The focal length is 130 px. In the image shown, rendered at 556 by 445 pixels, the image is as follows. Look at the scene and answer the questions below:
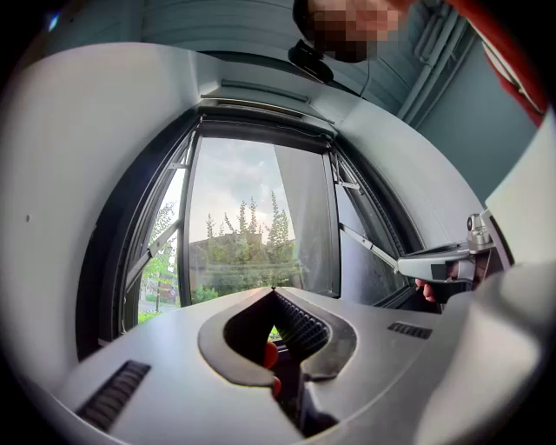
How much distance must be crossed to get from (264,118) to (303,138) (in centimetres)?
21.3

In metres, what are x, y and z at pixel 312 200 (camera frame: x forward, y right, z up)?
(0.618, 0.170, 0.101)

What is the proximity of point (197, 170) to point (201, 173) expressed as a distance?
0.021m

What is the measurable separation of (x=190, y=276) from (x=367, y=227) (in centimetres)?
71.4

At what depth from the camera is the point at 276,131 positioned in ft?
1.774

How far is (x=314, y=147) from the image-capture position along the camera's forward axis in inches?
25.16

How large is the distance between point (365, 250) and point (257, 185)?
1.737ft

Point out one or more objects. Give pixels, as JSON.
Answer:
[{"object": "pale rail", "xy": [258, 106]}]

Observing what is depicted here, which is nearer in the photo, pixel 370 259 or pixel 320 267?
pixel 370 259

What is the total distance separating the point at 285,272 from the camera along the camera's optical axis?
52.5 cm

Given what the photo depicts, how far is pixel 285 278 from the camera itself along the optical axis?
20.57 inches

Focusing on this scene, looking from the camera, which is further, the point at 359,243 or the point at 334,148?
the point at 334,148

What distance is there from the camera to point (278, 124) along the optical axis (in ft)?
1.724

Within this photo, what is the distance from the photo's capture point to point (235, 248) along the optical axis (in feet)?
1.593

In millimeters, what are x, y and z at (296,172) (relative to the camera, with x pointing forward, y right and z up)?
(617, 96, 238)

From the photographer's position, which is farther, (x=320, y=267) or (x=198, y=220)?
(x=320, y=267)

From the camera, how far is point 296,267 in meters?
0.543

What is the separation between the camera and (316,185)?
642 mm
